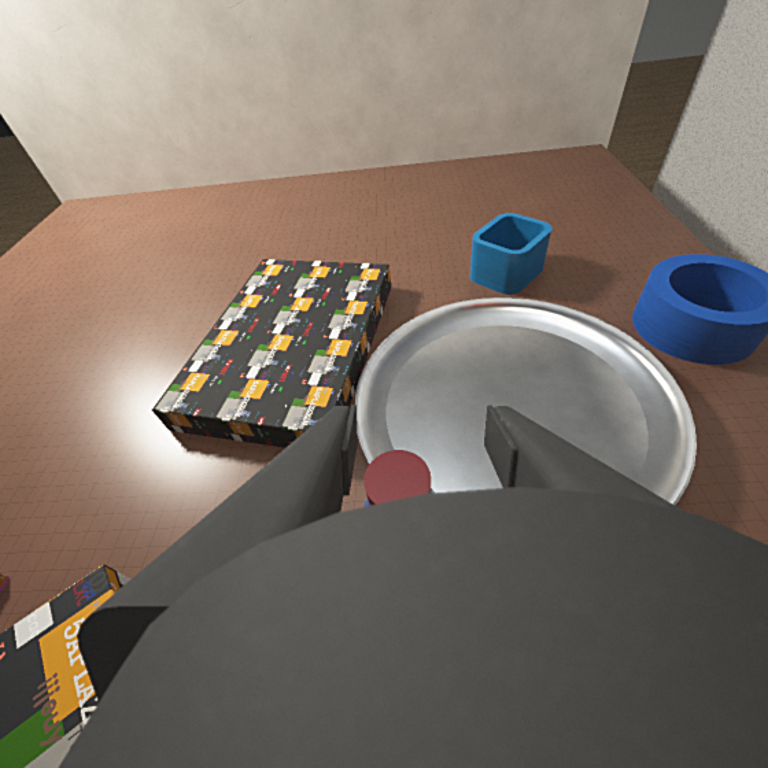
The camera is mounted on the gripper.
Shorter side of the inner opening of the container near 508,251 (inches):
2.1
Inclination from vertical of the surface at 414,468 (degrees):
90
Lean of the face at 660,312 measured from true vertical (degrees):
0
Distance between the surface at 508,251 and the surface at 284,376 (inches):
10.5
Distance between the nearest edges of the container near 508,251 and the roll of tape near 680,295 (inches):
4.4
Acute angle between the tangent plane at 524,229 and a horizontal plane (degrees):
90
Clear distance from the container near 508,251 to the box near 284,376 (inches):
3.8
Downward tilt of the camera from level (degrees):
48
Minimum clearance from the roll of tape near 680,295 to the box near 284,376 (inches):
10.3
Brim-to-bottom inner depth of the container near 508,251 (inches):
1.8
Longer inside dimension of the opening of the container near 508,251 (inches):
2.6
